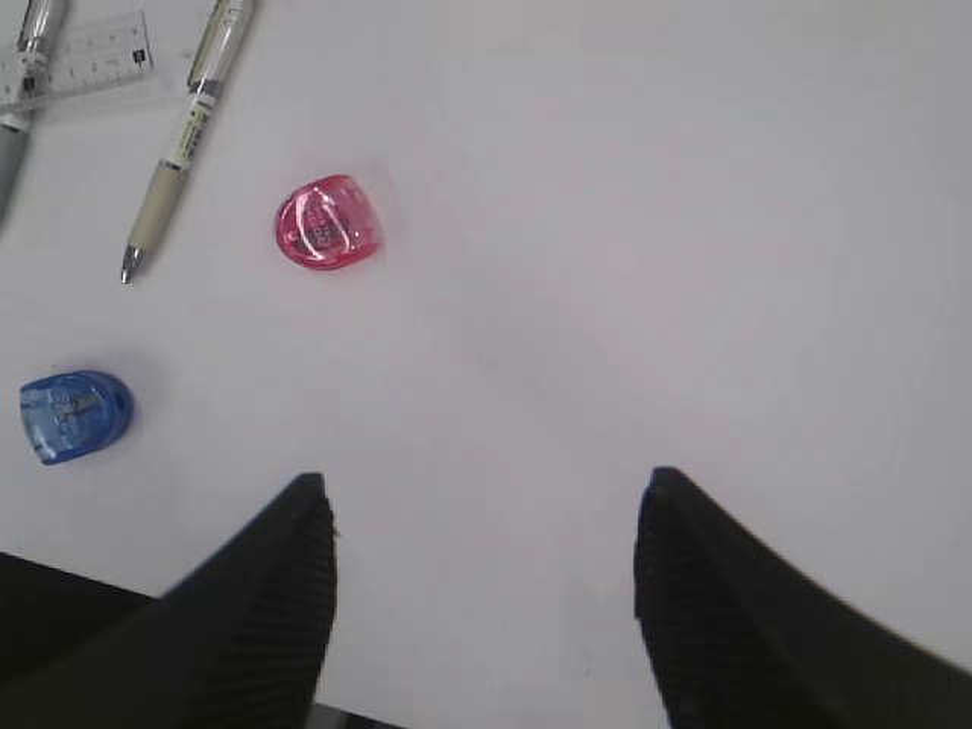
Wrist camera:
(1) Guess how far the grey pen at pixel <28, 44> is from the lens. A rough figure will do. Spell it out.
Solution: Three hundred nineteen millimetres.
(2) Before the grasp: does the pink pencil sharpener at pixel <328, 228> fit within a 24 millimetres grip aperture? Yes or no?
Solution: No.
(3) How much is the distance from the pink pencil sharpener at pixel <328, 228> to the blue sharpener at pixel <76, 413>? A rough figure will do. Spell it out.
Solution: One hundred thirty millimetres.
